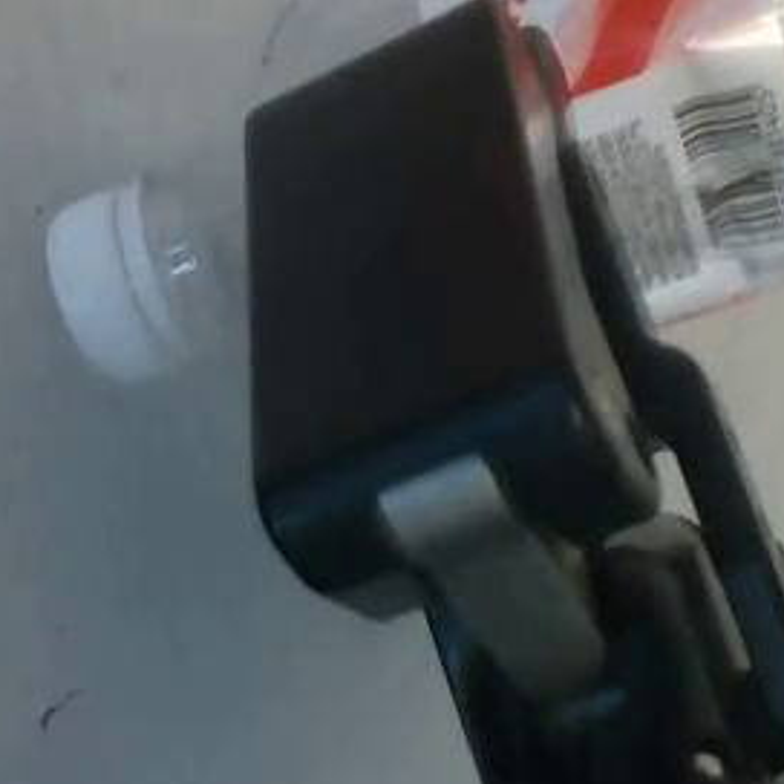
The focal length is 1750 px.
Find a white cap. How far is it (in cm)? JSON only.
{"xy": [128, 332], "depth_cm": 28.8}
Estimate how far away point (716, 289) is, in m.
0.273
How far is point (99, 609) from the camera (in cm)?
38.4
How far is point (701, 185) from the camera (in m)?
0.256
